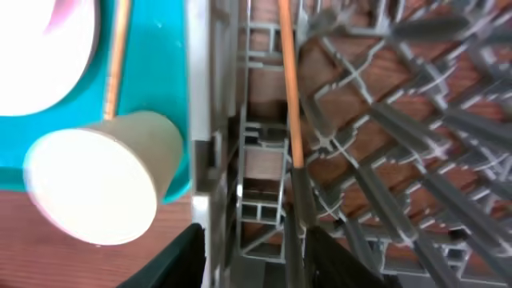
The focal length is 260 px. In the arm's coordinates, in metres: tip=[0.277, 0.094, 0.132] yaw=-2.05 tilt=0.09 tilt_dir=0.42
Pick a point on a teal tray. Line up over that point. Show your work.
Teal tray: pixel (154, 83)
Spot straight below the gripper: (264, 131)
Gap right in the picture ≈ -0.091 m
Gap up in the picture ≈ 0.035 m
Picture right, in the arm's axes = (cos(yaw), sin(yaw)) = (cos(-2.05), sin(-2.05)) = (-0.461, -0.887)
Picture up, in the arm's axes = (-sin(yaw), cos(yaw)) = (0.887, -0.461)
Move = gap right · picture right + gap up · picture up = -0.091 · (-0.461, -0.887) + 0.035 · (0.887, -0.461) = (0.073, 0.065) m
Goal = tip + move = (0.277, 0.094) + (0.073, 0.065) = (0.350, 0.159) m
Distance to move = √(0.073² + 0.065²) = 0.098 m
Lined up before the move (within 0.02 m)? 0.098 ≥ 0.02, so no
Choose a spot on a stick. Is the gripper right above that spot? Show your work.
Stick: pixel (120, 54)
Spot straight below the gripper: (264, 131)
Gap right in the picture ≈ -0.114 m
Gap up in the picture ≈ 0.058 m
Picture right, in the arm's axes = (cos(yaw), sin(yaw)) = (cos(-2.05), sin(-2.05)) = (-0.461, -0.887)
Picture up, in the arm's axes = (-sin(yaw), cos(yaw)) = (0.887, -0.461)
Move = gap right · picture right + gap up · picture up = -0.114 · (-0.461, -0.887) + 0.058 · (0.887, -0.461) = (0.104, 0.074) m
Goal = tip + move = (0.277, 0.094) + (0.104, 0.074) = (0.381, 0.168) m
Distance to move = √(0.104² + 0.074²) = 0.128 m
Lined up (within 0.02 m)? 0.128 ≥ 0.02, so no
